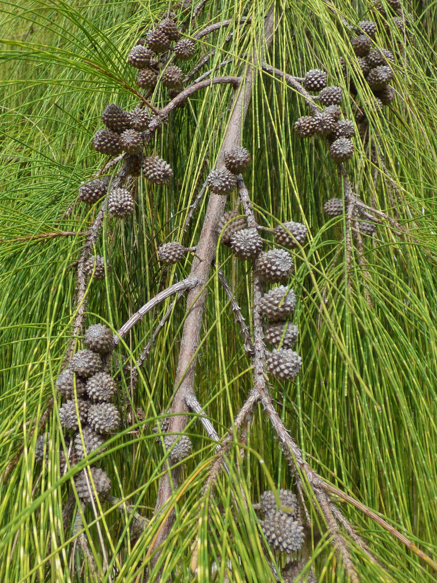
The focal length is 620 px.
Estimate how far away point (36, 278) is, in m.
0.43
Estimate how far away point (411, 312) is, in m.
0.38
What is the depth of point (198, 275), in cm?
42.1
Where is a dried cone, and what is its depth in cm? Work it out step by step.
Position in the image: (283, 532)
Edges: (265, 518), (300, 547)
Apparent span = sqrt((300 - 265)**2 + (547 - 518)**2) = 45 px
True span ~ 2.3 cm
Depth = focal length * true span / apparent span = 620 * 2.3 / 45 = 31.7 cm
